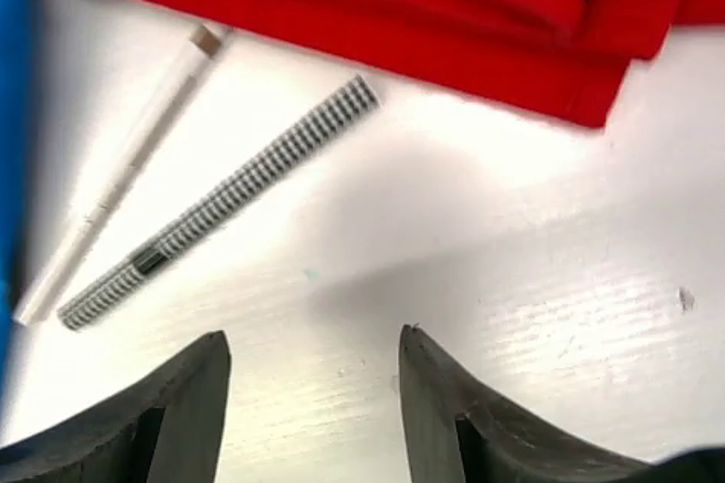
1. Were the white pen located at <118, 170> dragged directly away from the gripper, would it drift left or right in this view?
left
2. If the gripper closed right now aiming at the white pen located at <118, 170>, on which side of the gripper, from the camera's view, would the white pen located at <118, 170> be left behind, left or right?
left
